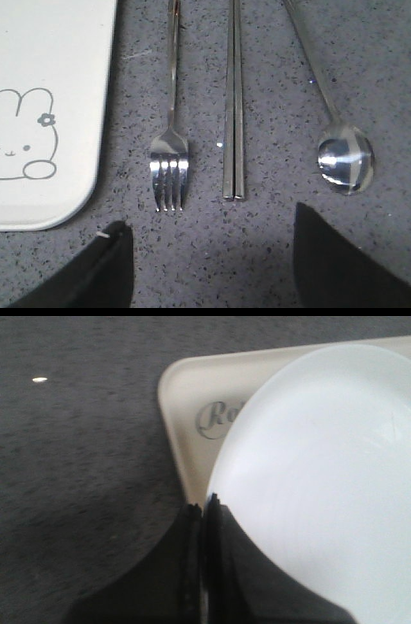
The approach depth from the fingertips to the tray @ 30,78 is about eighteen centimetres.
The approach depth from the fingertips to the fork @ 170,117 is about sixteen centimetres.
Aligning the claw with the tray @ 30,78 in the gripper's own frame takes thirteen centimetres to the left and one centimetre up.
With respect to the gripper tips, the lateral displacement of the fork @ 170,117 is three centimetres to the left.
